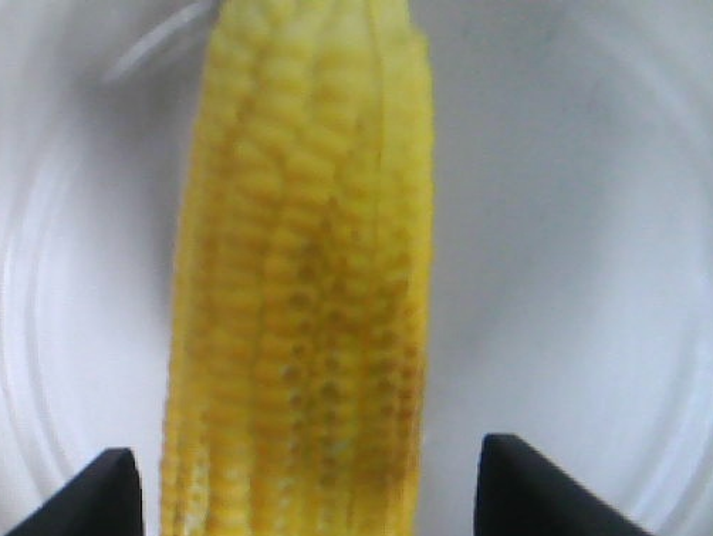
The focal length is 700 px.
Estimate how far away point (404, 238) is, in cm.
11.8
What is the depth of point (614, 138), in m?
0.144
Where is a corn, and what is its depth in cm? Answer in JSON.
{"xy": [303, 255], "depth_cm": 11.2}
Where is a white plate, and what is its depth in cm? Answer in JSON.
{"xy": [605, 287], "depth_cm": 15.2}
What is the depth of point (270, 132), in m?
0.110
